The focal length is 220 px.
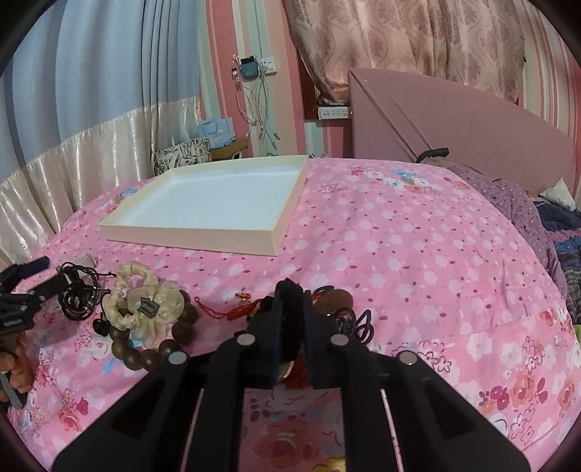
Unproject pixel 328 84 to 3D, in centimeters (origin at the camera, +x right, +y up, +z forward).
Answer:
(17.4, 70.3, 83.4)

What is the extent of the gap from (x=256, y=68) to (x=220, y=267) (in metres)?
0.966

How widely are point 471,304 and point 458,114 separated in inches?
40.09

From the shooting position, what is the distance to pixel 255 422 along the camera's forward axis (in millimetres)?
101

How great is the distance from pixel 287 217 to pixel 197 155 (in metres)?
0.677

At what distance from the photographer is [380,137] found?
2.813 ft

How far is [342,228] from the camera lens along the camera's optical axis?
0.800 feet

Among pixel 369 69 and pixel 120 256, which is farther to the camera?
pixel 369 69

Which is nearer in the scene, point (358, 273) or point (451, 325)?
point (451, 325)

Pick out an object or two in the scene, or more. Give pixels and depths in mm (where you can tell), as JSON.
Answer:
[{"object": "red knot charm", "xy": [237, 309], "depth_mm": 173}, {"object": "pink headboard", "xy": [472, 123]}]

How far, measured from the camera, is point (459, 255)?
0.186m

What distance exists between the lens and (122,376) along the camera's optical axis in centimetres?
11.8

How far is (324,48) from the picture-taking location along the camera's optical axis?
69.1 cm

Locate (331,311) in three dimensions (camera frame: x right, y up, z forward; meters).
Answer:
(0.031, -0.056, 0.165)

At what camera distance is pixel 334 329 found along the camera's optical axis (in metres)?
0.084

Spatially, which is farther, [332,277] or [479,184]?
[479,184]

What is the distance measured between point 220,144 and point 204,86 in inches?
13.93

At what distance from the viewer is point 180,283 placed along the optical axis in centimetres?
20.8
